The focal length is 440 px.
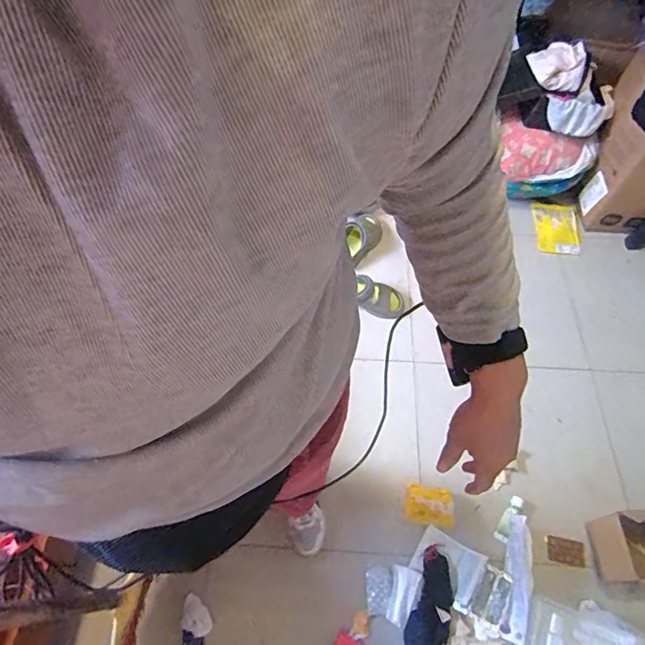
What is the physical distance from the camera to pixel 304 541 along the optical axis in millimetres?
1247

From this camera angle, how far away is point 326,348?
33.3 centimetres

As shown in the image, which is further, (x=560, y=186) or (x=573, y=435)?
(x=560, y=186)

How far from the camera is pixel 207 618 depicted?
3.882ft

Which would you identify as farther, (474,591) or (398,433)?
(398,433)

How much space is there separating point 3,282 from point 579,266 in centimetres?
211.4

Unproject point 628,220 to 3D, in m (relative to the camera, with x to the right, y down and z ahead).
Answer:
(1.216, -0.407, 1.765)

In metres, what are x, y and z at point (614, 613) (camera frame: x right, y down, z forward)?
(0.763, 0.761, 1.161)

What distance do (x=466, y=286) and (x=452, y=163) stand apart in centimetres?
12.9

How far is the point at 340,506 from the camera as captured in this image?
131.0 cm

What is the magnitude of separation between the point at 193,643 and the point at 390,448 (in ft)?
2.422

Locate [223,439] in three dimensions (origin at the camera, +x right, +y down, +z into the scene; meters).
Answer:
(-0.061, 0.072, 0.274)

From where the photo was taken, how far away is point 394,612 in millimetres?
1171

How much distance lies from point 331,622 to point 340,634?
3.5 centimetres

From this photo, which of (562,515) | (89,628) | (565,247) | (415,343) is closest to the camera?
(89,628)

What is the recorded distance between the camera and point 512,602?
1.142 metres

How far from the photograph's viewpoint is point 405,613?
1.172 metres

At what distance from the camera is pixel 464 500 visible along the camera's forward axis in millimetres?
1316

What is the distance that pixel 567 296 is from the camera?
1851 millimetres

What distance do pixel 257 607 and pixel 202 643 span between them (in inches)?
6.12

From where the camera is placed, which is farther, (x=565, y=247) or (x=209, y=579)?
(x=565, y=247)

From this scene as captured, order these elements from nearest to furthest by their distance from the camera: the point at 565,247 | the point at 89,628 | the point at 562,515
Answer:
the point at 89,628 → the point at 562,515 → the point at 565,247

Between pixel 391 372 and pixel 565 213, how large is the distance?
105.8cm
